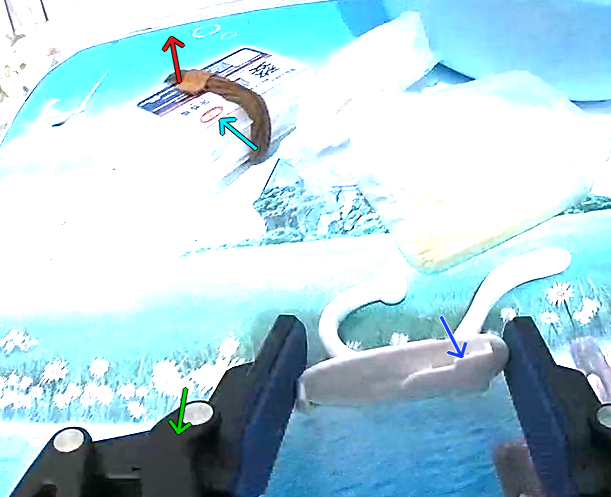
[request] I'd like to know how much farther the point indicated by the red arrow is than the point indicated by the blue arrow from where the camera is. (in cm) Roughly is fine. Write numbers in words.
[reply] Eighteen centimetres
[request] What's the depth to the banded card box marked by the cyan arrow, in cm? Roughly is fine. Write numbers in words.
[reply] Seventeen centimetres
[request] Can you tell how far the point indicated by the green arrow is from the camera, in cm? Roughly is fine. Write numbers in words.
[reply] Eight centimetres
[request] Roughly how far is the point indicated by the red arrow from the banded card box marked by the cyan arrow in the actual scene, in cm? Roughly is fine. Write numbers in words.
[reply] Seventeen centimetres
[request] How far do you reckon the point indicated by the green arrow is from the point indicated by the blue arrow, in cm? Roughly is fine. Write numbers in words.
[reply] Seven centimetres
